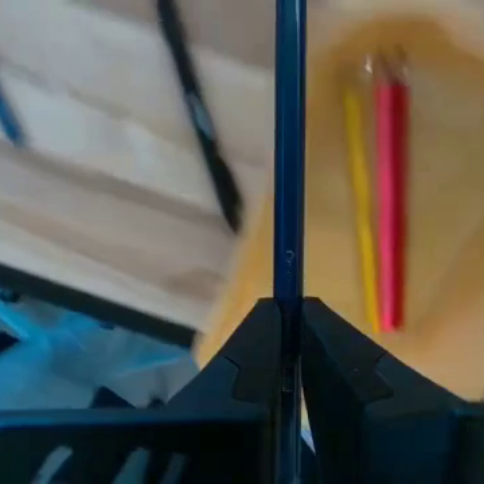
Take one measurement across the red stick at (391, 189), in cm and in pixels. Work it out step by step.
Actual size: about 16.1 cm
Edge pixels: (391, 73), (391, 330)
Apparent size = 330 - 73 = 257 px
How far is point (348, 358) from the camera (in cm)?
7.3
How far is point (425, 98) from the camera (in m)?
0.233
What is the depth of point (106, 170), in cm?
27.3
